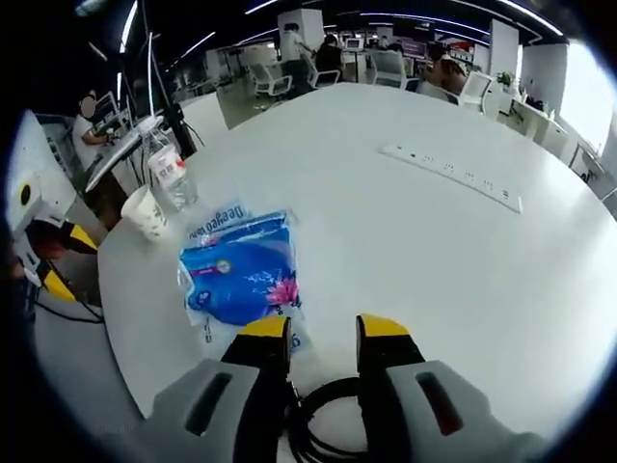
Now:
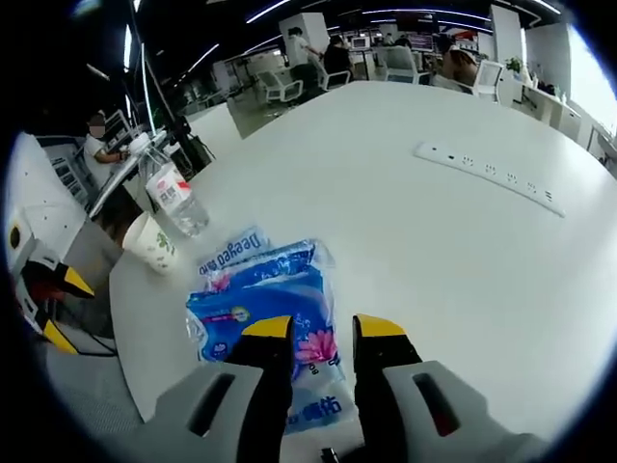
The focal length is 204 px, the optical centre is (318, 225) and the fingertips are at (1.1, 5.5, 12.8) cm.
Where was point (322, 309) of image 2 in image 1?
[288, 259]
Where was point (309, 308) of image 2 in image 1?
[278, 259]
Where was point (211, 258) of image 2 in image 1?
[200, 226]
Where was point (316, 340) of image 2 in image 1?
[283, 285]
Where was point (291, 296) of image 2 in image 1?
[265, 250]
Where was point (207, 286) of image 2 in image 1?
[197, 244]
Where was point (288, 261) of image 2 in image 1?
[264, 226]
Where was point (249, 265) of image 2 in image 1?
[233, 230]
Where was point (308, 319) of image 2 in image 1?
[277, 268]
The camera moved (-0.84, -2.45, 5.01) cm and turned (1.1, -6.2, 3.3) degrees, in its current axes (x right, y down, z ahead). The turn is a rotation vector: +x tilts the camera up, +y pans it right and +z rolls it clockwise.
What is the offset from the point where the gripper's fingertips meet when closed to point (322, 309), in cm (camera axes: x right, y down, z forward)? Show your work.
Same point in image 1: (288, 259)
Lens distortion: too large to triangulate
Depth by eye ≈ 14.1 cm
Right of the camera ≈ 0.3 cm
Down from the camera ≈ 6.1 cm
From the fingertips = (right, down, depth) − fingertips = (0.3, 6.1, 14.1) − (1.1, 5.5, 12.8) = (-0.8, 0.6, 1.3) cm
Would the fingertips close on that exact spot? maybe
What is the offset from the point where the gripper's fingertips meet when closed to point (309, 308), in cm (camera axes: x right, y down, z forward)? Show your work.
Same point in image 1: (278, 259)
Lens distortion: too large to triangulate
Depth by eye ≈ 14.5 cm
Right of the camera ≈ -0.6 cm
Down from the camera ≈ 6.2 cm
From the fingertips = (right, down, depth) − fingertips = (-0.6, 6.2, 14.5) − (1.1, 5.5, 12.8) = (-1.7, 0.7, 1.7) cm
Would the fingertips close on that exact spot? no
